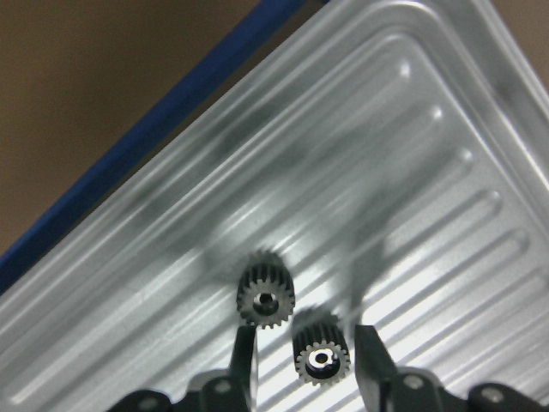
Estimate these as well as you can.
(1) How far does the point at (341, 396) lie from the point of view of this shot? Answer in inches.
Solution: 6.7in.
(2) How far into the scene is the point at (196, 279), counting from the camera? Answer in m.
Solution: Approximately 0.153m.
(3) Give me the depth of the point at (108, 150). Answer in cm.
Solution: I'd estimate 14.2cm.
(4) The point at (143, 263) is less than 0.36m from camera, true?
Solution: Yes.
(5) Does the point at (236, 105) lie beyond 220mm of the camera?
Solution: No.
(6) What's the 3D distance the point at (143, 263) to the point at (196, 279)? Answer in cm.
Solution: Roughly 2.1cm in a straight line.
